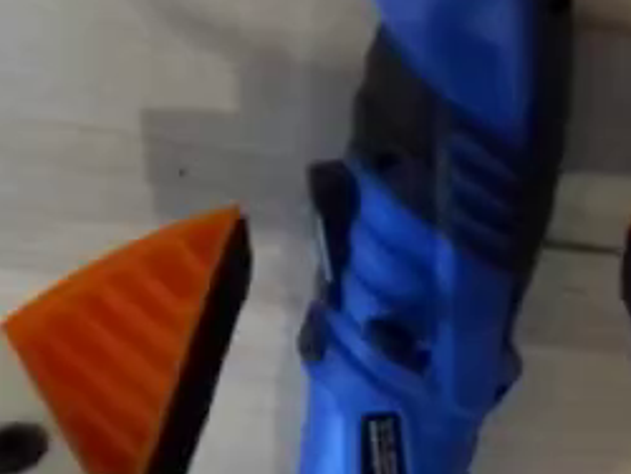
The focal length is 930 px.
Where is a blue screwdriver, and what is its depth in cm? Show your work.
Position in the image: (440, 225)
Edges: (314, 211), (538, 252)
Apparent span = √((538 − 314)² + (252 − 211)²) = 228 px
Actual span ≈ 5.2 cm
Depth = focal length × actual span ÷ apparent span = 930 × 5.2 ÷ 228 = 21.2 cm
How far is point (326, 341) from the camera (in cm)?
22.1
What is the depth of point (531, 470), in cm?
29.3
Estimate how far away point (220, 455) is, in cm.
28.6
